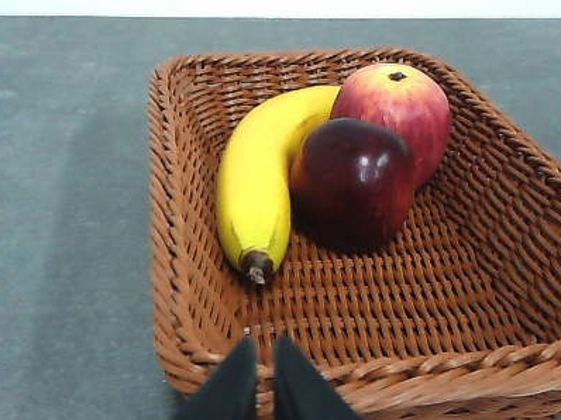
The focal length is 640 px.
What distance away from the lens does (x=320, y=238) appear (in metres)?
0.33

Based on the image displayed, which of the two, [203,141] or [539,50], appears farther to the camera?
[539,50]

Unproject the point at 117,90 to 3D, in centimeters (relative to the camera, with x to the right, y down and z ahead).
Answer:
(-13.4, -9.8, 52.3)

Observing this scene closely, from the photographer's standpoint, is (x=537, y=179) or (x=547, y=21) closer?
(x=537, y=179)

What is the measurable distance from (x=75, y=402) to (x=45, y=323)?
0.169ft

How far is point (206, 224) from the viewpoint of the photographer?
305 mm

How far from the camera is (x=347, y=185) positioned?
303 millimetres

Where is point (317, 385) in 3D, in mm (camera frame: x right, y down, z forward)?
(6, 27, 100)

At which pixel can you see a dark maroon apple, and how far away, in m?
(355, 183), 0.302 m

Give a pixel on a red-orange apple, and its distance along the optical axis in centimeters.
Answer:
(396,102), 34.3 centimeters

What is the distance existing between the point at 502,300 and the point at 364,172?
0.09 m

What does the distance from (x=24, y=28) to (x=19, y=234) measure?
37.7cm

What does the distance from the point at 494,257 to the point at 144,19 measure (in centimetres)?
50.6

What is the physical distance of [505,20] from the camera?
0.73m

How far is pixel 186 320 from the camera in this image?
206mm

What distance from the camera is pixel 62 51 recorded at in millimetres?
597

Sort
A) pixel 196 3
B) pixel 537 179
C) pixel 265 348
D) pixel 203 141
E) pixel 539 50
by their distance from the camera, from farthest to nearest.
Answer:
1. pixel 196 3
2. pixel 539 50
3. pixel 203 141
4. pixel 537 179
5. pixel 265 348

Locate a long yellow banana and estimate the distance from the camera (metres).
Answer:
(260,181), 0.312 metres

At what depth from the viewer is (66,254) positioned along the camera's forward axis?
338 millimetres

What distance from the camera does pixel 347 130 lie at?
31.3cm

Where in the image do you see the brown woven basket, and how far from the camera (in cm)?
(509,285), 30.5 cm
